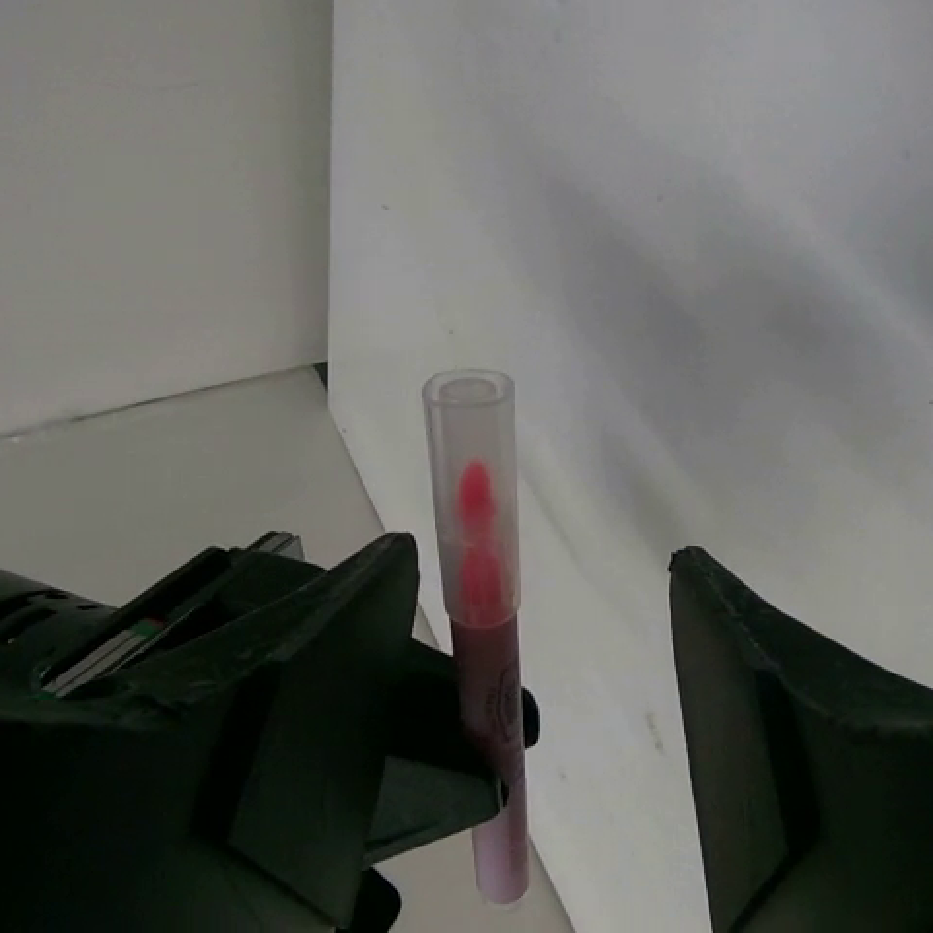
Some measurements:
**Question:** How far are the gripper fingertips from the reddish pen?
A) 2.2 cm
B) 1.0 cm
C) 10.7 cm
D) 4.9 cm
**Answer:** D)

